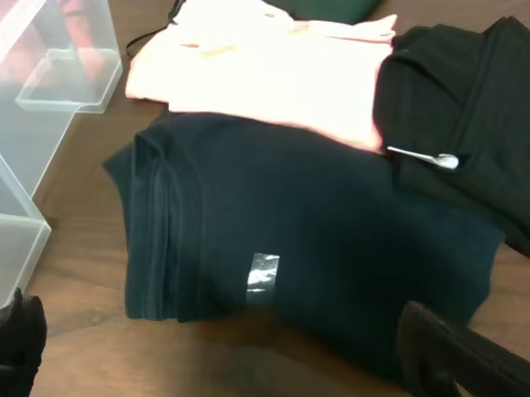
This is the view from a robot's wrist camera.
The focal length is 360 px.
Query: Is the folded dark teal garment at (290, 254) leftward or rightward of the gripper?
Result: right
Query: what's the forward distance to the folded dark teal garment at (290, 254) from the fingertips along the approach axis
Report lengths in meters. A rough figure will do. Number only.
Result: 0.07
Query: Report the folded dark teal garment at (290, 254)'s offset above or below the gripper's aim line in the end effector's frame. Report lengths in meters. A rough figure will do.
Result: down: 0.02
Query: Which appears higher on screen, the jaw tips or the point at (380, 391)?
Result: the jaw tips
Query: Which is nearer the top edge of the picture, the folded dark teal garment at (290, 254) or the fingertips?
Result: the folded dark teal garment at (290, 254)
